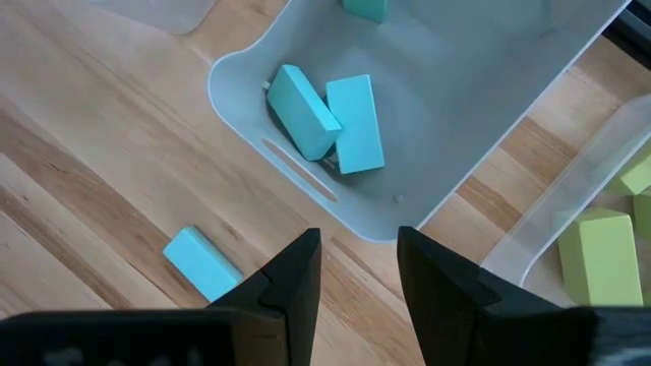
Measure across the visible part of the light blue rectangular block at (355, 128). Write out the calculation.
Physical size ≈ 6.0 cm
Edge pixels: (347, 79), (362, 170)
Apparent size = √((362 − 347)² + (170 − 79)²) = 92 px
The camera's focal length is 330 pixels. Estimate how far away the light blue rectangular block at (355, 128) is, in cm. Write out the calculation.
Depth = focal length × physical size / apparent size = 330 × 6.0 / 92 = 21.5 cm
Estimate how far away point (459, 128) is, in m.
0.235
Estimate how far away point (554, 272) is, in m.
0.241
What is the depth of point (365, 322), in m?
0.262
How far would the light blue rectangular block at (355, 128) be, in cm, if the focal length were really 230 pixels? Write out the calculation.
Depth = focal length × physical size / apparent size = 230 × 6.0 / 92 = 15.0 cm
